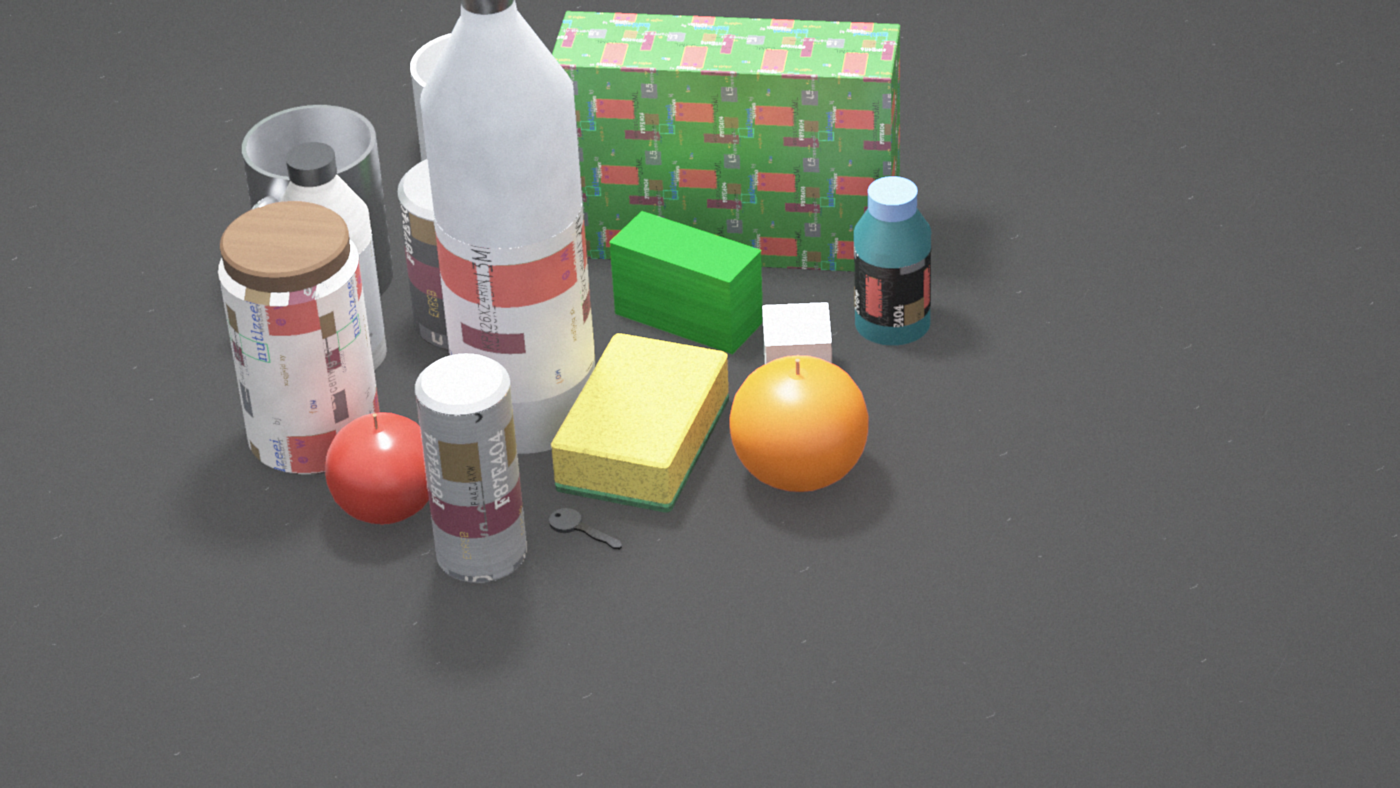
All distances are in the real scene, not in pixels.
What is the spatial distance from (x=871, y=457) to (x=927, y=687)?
201 mm

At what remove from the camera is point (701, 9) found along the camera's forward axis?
2.238m

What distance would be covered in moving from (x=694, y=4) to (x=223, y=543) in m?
0.653

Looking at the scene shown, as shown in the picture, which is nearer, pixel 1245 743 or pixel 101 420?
pixel 1245 743

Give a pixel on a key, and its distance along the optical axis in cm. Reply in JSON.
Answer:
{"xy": [574, 523], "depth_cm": 178.7}

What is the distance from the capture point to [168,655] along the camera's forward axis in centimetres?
171.7

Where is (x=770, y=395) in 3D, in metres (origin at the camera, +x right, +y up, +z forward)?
(0.041, -0.001, 1.765)

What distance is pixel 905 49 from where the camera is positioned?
2183 millimetres

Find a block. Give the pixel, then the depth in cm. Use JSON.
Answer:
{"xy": [687, 282], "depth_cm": 189.7}

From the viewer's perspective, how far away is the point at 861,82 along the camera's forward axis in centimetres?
188.2

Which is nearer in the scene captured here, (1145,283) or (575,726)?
(575,726)

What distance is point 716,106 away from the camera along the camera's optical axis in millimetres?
1908

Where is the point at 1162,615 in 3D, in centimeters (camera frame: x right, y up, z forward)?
(26.2, -12.6, 170.9)

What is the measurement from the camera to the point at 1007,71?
2155 mm

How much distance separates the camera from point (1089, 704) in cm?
165.6

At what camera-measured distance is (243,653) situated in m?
1.716

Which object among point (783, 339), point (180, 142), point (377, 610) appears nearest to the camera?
point (377, 610)

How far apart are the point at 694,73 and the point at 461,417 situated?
336 mm

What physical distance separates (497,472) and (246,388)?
0.194 m
